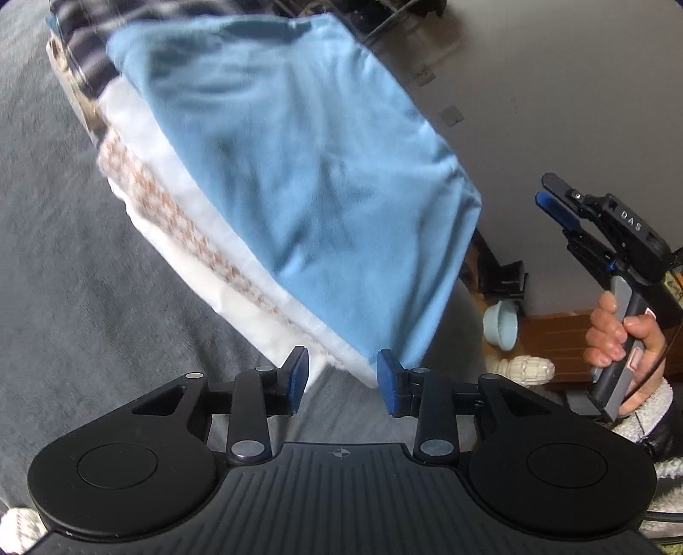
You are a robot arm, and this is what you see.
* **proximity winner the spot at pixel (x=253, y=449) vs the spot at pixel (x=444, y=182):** spot at pixel (x=253, y=449)
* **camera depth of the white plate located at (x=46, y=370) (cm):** White plate not visible
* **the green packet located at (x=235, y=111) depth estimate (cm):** Not in this picture
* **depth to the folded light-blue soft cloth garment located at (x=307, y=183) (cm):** 15.9
